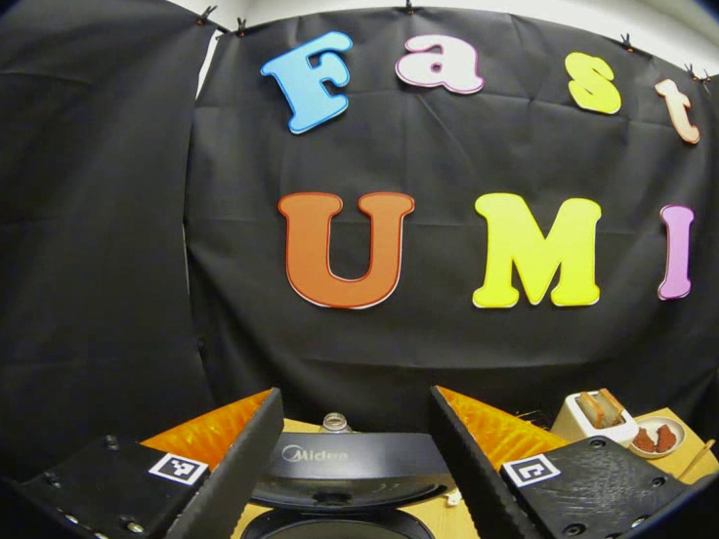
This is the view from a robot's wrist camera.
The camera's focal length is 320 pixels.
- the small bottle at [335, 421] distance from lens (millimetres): 454
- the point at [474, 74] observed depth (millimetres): 614
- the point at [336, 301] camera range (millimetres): 722
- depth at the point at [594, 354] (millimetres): 593
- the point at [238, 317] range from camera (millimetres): 743
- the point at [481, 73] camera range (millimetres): 615
